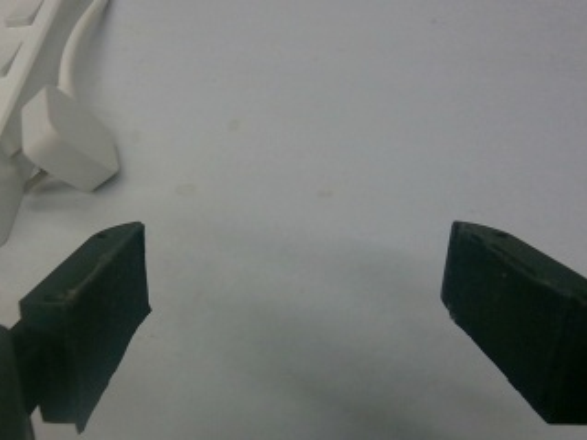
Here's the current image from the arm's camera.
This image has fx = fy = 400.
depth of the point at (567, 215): 16.6 centimetres
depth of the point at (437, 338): 13.6 centimetres
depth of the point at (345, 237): 15.8 centimetres
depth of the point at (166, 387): 12.4 centimetres
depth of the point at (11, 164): 16.0 centimetres
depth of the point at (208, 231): 15.8 centimetres
